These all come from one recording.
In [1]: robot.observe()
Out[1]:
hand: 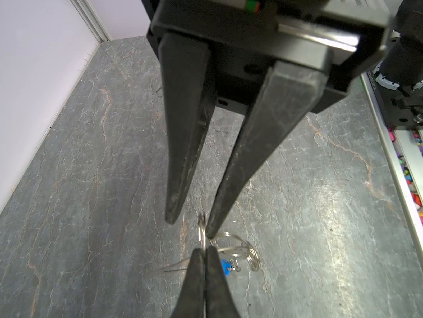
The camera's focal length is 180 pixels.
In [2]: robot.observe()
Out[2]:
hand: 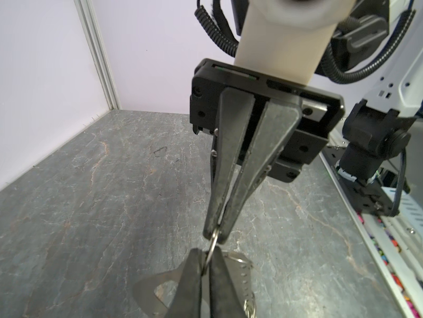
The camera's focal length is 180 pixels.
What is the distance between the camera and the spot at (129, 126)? 0.582 metres.
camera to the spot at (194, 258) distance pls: 0.082 metres.
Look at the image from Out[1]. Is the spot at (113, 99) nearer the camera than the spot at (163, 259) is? Nope.
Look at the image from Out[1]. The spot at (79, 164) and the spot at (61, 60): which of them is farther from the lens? The spot at (61, 60).
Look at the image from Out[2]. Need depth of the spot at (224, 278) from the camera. 0.072 metres.
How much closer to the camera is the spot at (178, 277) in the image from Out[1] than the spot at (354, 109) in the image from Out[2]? 0.103 metres.
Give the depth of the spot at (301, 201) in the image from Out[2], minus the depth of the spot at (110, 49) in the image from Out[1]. -0.199 metres.
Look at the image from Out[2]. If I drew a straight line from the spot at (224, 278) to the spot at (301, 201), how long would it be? 0.332 metres.
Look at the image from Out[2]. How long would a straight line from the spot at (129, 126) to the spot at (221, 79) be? 0.544 metres.
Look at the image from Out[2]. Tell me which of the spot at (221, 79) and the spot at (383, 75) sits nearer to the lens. The spot at (221, 79).
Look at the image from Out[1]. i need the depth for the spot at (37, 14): 0.438 metres.
